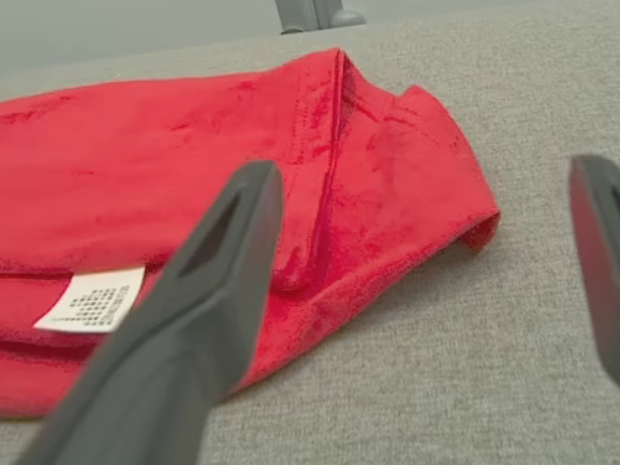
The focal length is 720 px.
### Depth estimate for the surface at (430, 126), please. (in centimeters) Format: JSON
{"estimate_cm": 27.8}

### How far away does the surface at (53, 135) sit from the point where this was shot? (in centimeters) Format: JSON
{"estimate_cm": 32.5}

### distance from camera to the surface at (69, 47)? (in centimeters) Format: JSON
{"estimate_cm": 82.5}

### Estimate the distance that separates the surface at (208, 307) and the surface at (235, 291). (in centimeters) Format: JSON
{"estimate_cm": 0.5}

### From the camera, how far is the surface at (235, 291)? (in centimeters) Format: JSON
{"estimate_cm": 9.0}

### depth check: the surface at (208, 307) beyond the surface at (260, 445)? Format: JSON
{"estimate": false}

